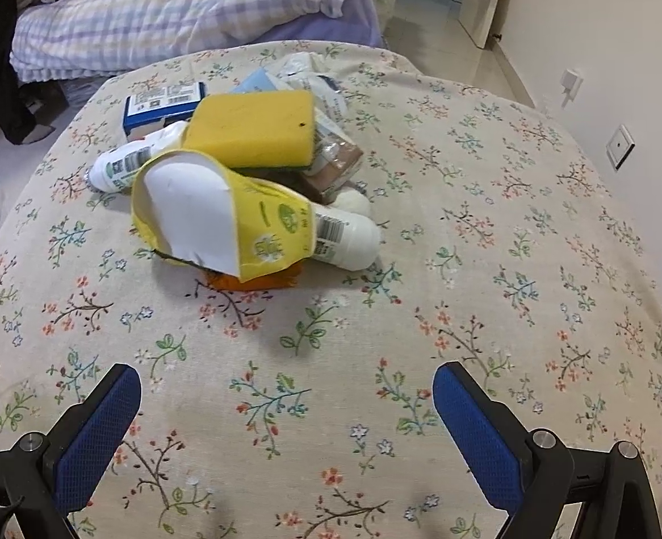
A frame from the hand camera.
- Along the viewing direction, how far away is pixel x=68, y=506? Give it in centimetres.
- About 4.8 centimetres from the camera.
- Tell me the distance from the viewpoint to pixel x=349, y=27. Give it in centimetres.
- Estimated at 47.2 centimetres.
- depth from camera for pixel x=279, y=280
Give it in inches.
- About 9.3 inches from the camera.
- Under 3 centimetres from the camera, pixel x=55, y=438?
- No
